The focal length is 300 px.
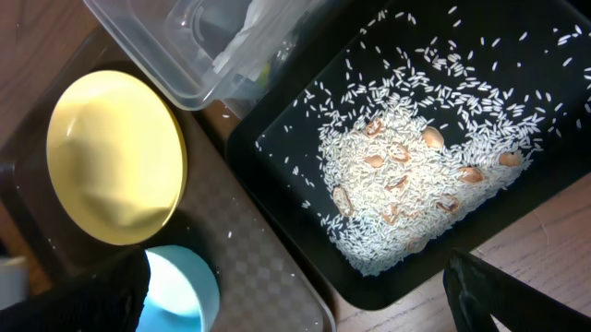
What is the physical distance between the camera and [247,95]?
26.7cm

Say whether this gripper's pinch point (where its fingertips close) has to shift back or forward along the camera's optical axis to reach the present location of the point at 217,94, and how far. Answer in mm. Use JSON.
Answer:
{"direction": "forward", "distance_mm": 94}

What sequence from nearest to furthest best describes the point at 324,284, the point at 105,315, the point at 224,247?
the point at 105,315, the point at 324,284, the point at 224,247

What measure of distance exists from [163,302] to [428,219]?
289 mm

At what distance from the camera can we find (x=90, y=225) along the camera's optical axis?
1.113 ft

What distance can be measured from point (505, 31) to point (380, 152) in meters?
0.123

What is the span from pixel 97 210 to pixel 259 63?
271 mm

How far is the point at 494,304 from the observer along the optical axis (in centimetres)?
6.9

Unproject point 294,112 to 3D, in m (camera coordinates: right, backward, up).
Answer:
(0.001, -0.270, 0.047)

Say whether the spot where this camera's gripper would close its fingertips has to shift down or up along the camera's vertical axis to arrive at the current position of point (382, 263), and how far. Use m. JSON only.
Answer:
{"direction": "down", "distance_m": 0.052}

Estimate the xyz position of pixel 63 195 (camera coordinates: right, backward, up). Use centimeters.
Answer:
(-26.5, -34.2, -3.6)

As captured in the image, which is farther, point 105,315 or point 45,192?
point 45,192

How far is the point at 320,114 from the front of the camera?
263 mm

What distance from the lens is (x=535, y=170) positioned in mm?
218

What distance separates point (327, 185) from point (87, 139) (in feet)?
0.917

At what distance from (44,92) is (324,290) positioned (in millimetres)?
399

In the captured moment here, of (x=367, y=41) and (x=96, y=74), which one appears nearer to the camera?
(x=367, y=41)

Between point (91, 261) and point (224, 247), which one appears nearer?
point (224, 247)

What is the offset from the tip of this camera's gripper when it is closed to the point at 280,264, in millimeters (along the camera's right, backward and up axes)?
(-12, -195, -62)

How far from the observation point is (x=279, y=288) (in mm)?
293

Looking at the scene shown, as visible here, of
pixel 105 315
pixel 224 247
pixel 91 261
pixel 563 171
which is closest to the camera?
pixel 105 315

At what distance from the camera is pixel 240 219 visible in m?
0.297

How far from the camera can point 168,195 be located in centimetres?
31.6

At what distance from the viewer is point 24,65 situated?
366mm

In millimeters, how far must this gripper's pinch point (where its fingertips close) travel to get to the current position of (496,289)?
54

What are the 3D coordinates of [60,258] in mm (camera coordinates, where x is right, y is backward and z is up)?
(-300, -382, -122)

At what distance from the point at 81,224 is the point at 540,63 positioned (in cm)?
45.8
